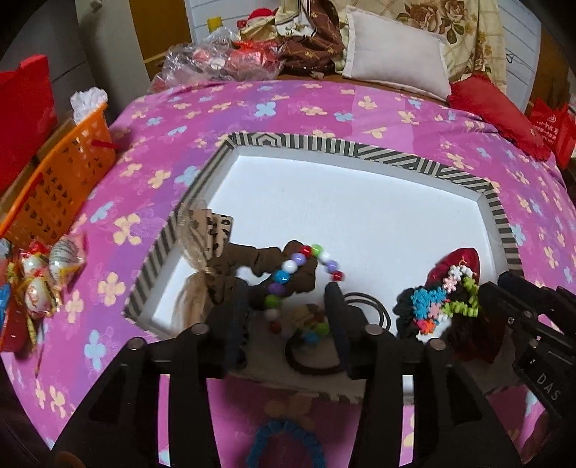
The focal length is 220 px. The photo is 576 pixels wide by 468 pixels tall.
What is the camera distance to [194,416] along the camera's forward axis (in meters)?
0.040

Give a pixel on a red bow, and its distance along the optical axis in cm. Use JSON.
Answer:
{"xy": [464, 259], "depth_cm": 14.7}

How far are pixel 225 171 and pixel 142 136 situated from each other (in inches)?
10.97

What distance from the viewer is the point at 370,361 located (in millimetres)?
66

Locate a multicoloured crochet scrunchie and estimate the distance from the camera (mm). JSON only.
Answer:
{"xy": [432, 306], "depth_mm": 131}

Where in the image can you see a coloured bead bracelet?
(288, 270)

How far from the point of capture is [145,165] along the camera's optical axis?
0.967ft

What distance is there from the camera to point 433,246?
17.9 cm

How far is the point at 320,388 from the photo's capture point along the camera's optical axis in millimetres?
124

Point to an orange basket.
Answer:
(61,179)

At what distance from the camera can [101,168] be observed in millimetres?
287

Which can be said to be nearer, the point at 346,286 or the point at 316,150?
the point at 346,286

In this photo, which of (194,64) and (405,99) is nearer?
(405,99)

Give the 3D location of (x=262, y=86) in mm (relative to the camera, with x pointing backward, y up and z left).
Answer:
(-449, 361, 53)

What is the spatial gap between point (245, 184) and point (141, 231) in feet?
0.425

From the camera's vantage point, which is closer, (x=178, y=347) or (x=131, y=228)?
(x=178, y=347)

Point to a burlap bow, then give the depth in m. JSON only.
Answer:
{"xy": [198, 259], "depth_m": 0.151}

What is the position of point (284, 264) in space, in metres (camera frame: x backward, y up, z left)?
(-0.152, -0.020, 0.000)

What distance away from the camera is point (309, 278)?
0.157 meters

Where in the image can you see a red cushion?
(496, 115)

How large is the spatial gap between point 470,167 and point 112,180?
593mm

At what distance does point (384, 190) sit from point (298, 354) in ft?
0.601

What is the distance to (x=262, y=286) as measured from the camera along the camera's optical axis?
147mm
